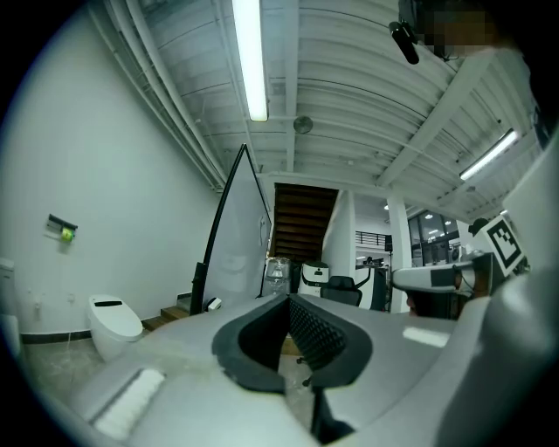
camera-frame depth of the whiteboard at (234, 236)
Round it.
I'd estimate 61cm.
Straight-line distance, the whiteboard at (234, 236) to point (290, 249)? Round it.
Roughly 289cm.
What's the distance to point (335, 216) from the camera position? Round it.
Roughly 272cm from the viewpoint.
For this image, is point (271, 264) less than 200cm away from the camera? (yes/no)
No
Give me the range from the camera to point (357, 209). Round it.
The depth is 313cm.
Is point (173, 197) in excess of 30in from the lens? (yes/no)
Yes
